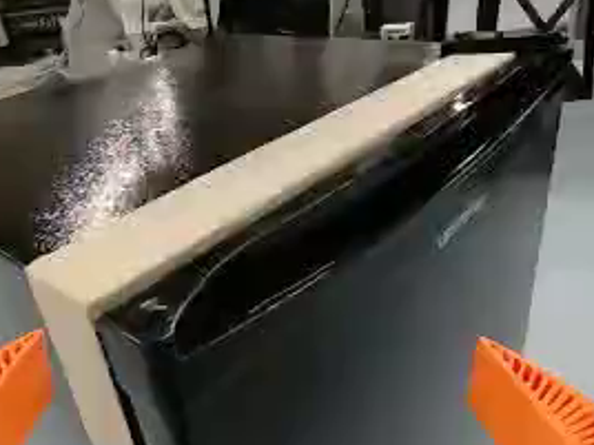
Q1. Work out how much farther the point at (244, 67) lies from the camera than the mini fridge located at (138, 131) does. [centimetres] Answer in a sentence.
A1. Depth difference is 15.4 centimetres.

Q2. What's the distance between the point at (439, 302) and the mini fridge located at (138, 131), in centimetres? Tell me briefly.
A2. roughly 24.5 centimetres

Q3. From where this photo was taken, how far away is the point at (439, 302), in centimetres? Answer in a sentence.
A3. It's 36.8 centimetres away.

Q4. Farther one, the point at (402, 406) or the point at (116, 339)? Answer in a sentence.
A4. The point at (402, 406) is deeper.

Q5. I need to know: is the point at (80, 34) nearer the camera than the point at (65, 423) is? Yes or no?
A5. no

